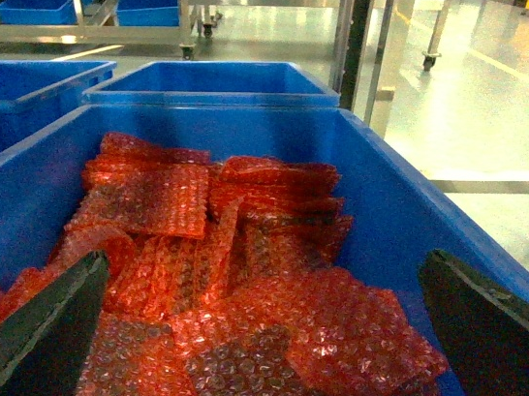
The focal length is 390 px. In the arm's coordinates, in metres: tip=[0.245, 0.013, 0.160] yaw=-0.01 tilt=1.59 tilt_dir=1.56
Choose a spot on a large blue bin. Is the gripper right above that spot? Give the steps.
Large blue bin: at (11, 182)
Where the gripper would land: below the image
Offset right in the image ~ -0.192 m
Offset up in the image ~ 0.198 m
Image right, in the arm's axes = (cos(yaw), sin(yaw)) = (cos(-0.01), sin(-0.01)) = (1.000, -0.010)
Image up, in the arm's axes = (-sin(yaw), cos(yaw)) = (0.010, 1.000)
Move = offset right * image right + offset up * image up = -0.192 * (1.000, -0.010) + 0.198 * (0.010, 1.000) = (-0.190, 0.200) m
Goal = tip + move = (0.245, 0.013) + (-0.190, 0.200) = (0.055, 0.213) m
Length of the move = sqrt((-0.190)**2 + 0.200**2) = 0.276 m
Lined up (within 0.02 m)? 0.276 >= 0.02, so no
